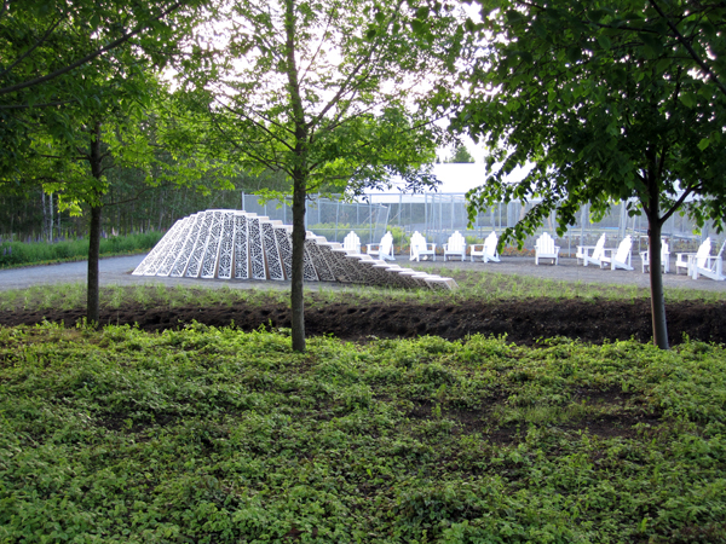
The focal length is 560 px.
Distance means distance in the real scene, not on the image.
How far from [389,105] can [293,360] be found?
288 centimetres

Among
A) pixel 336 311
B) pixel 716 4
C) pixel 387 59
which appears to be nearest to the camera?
pixel 716 4

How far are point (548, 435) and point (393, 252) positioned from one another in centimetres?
1910

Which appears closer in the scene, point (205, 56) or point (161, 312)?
point (205, 56)

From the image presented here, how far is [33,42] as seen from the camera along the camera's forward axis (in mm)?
4844

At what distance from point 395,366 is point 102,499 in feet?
11.0

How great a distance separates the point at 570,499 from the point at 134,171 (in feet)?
104

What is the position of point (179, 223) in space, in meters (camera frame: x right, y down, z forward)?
(-5.44, -1.46, 16.75)

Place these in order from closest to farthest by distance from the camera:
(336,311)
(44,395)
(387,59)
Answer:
(44,395), (387,59), (336,311)

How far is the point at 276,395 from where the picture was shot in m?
4.86

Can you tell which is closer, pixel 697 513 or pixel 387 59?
pixel 697 513

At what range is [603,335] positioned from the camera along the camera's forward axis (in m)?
7.36

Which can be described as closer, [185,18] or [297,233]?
[185,18]

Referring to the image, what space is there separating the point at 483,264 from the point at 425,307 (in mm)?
11563

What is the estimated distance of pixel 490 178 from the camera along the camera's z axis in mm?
5543

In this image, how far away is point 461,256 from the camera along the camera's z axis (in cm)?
2186

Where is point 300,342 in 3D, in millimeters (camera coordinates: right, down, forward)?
(-727, 826, 6582)

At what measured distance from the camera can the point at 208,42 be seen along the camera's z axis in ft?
17.6

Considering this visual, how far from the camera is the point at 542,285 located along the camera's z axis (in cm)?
1211

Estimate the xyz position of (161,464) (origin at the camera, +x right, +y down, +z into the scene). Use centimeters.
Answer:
(-125, 120, 350)

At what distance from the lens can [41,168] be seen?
6336 millimetres

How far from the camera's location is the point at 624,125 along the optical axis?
4.84 meters

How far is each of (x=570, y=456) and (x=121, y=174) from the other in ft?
100
